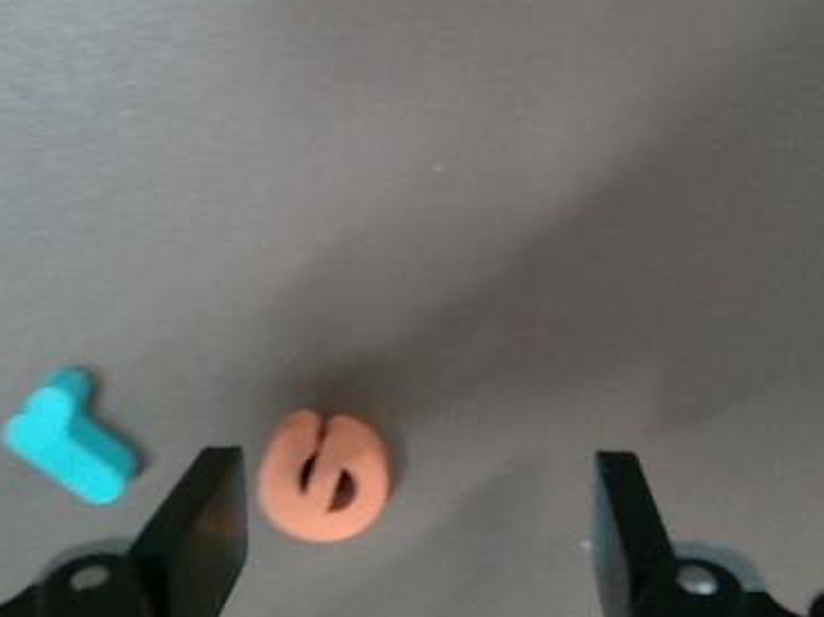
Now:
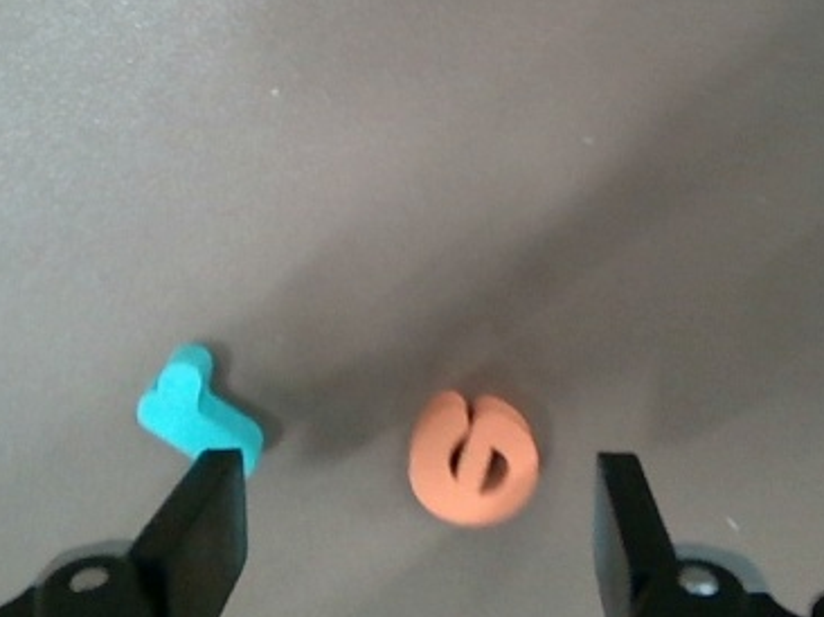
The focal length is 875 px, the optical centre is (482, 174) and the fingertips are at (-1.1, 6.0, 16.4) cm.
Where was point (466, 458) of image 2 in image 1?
[315, 478]
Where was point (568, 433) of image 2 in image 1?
[421, 453]
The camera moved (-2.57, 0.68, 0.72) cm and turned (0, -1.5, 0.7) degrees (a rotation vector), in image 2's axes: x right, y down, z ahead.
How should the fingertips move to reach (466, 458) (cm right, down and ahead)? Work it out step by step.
Same point in image 1: (315, 478)
Lens distortion: small
With the camera's turn undone = (315, 478) rotated by (0, 1.5, -0.7) degrees = (342, 478)
Shift in x = 342 - 466 = -124 px
Pixels from centre = 342 - 482 = -140 px
Depth = (focal length * move right - pixels from centre * move ahead) / shift = (875 * (-2.57) - (-140) * 0.72) / (-124) = (-2248.75 - (-100.8)) / (-124) = -2147.95 / (-124) = 17.3 cm
Right of the camera = (x - centre x) * depth / focal length = (466 - 482) * 17.3 / 875 = -0.3 cm
Down from the camera = (y - centre y) * depth / focal length = (458 - 174) * 17.3 / 875 = 5.6 cm
From the fingertips = (right, down, depth) - fingertips = (-0.3, 5.6, 17.3) - (-1.1, 6.0, 16.4) = (0.8, -0.4, 0.9) cm
Would closing now pinch that exact spot? maybe
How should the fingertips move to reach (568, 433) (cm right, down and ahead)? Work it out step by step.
Same point in image 1: (421, 453)
Lens distortion: small
With the camera's turn undone = (421, 453) rotated by (0, 1.5, -0.7) degrees = (447, 453)
Shift in x = 447 - 568 = -121 px
Pixels from centre = 447 - 482 = -35 px
Depth = (focal length * move right - pixels from centre * move ahead) / shift = (875 * (-2.57) - (-35) * 0.72) / (-121) = (-2248.75 - (-25.2)) / (-121) = -2223.55 / (-121) = 18.4 cm
Right of the camera = (x - centre x) * depth / focal length = (568 - 482) * 18.4 / 875 = 1.8 cm
Down from the camera = (y - centre y) * depth / focal length = (433 - 174) * 18.4 / 875 = 5.4 cm
From the fingertips = (right, down, depth) - fingertips = (1.8, 5.4, 18.4) - (-1.1, 6.0, 16.4) = (2.9, -0.6, 2.0) cm
Would closing now pinch that exact spot? no
